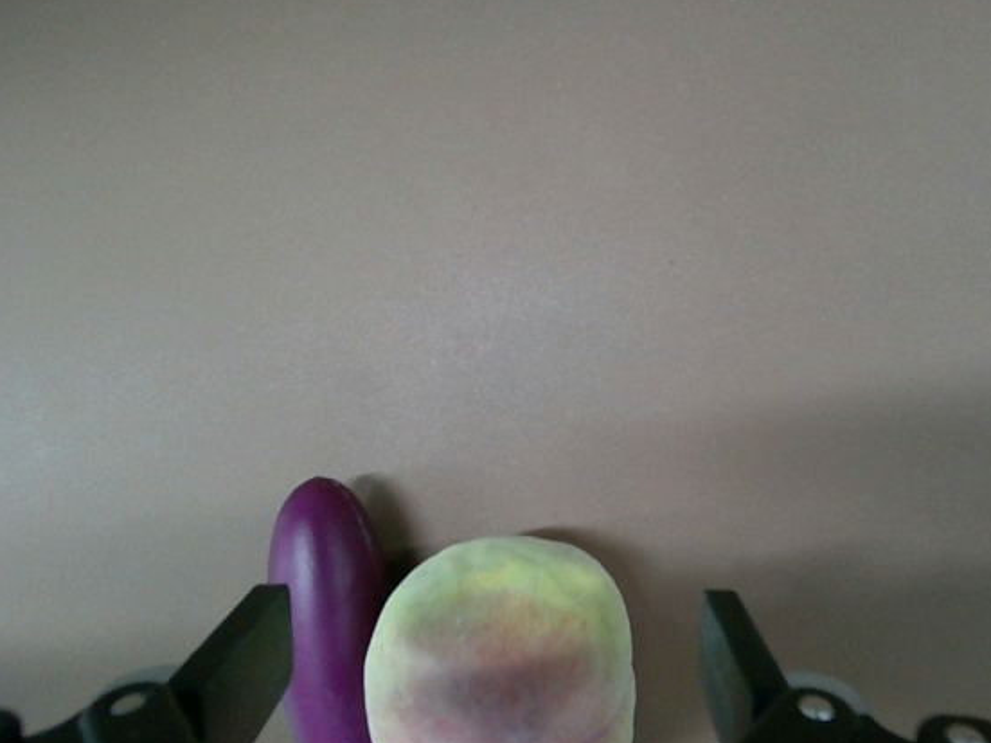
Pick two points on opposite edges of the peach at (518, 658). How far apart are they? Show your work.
Physical span ≈ 7.0 cm
Endpoints: (366, 658), (630, 658)
Span in the image = 630 − 366 = 264 px
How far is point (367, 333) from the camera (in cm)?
24.6
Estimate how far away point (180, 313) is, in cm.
26.6
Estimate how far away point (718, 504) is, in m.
0.215
